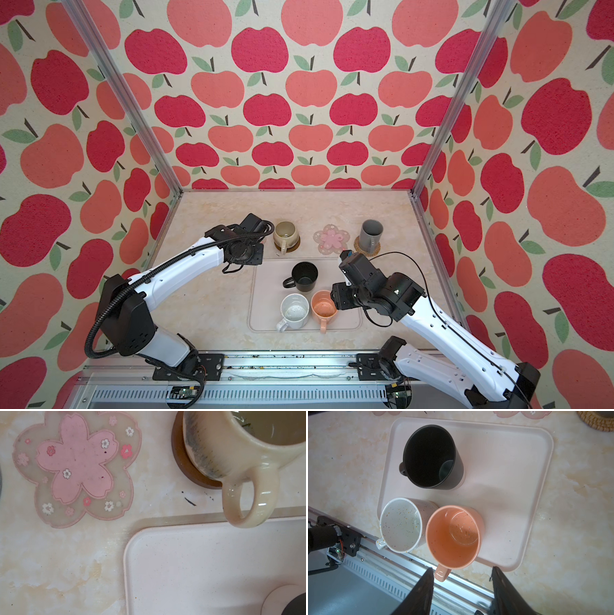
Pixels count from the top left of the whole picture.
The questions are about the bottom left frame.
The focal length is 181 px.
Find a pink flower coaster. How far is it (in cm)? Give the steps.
Pixel: (77, 460)
Endpoints: (14, 449), (128, 466)
Apparent size = √((128 - 14)² + (466 - 449)²) = 115 px
True size ≈ 14.0 cm
Distance = focal length × true size / apparent size = 181 × 14.0 / 115 = 22.0 cm
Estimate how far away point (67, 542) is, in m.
0.221
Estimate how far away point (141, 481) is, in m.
0.216
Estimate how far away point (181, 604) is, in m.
0.217
